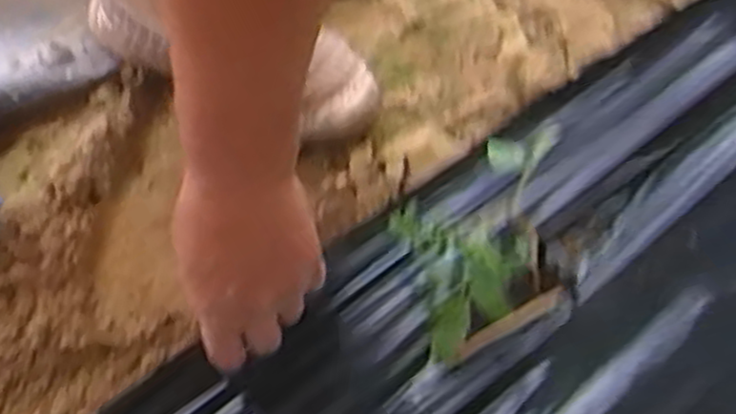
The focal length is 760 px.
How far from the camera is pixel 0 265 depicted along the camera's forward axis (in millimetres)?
528

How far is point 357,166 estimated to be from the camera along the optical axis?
1.860 ft

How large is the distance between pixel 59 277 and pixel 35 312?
37 millimetres

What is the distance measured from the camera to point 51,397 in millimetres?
470

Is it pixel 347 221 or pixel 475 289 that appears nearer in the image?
pixel 475 289

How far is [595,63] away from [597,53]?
0.011 meters

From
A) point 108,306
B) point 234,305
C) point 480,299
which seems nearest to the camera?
point 234,305

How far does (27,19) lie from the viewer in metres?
0.618

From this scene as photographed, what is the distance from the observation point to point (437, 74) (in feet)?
2.095

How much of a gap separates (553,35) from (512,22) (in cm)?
3.8

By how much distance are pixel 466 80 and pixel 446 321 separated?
0.238 meters

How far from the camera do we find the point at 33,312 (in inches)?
19.53

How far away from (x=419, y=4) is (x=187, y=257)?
35.7cm

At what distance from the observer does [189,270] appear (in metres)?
0.400

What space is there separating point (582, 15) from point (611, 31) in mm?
27

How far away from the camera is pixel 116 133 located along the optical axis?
1.873 feet

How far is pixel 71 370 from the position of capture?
480mm

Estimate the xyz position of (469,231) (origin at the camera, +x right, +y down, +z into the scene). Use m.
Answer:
(0.061, 0.015, 0.460)

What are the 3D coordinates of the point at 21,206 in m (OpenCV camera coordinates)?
(-0.249, 0.000, 0.550)

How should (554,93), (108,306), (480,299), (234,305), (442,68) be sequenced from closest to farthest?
(234,305) → (480,299) → (108,306) → (554,93) → (442,68)

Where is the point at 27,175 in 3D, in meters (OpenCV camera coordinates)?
(-0.250, -0.023, 0.559)

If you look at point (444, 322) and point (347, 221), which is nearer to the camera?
point (444, 322)

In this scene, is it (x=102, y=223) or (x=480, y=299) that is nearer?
(x=480, y=299)
